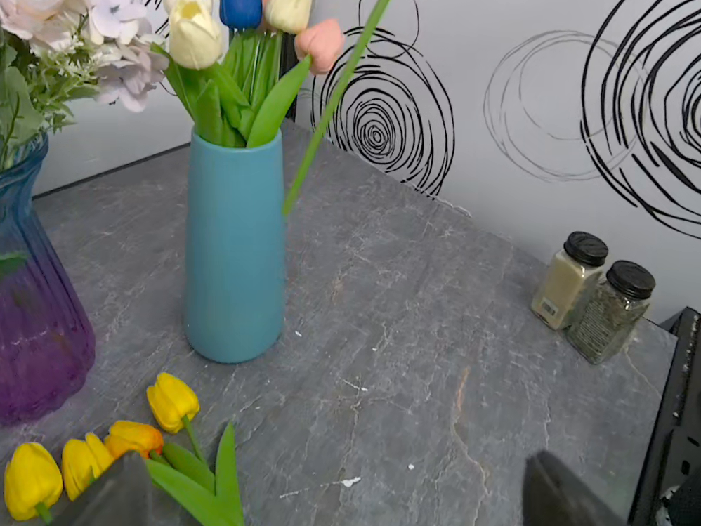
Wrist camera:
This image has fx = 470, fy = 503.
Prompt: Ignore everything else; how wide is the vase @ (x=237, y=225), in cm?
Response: 8.5 cm wide.

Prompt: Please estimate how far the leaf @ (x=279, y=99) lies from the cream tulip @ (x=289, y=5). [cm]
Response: approx 6.4 cm

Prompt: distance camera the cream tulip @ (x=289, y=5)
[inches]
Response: It's about 13.8 in away.

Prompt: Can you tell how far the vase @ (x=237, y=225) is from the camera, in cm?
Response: Roughly 38.1 cm.

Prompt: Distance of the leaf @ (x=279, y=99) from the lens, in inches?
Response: About 14.3 in from the camera.

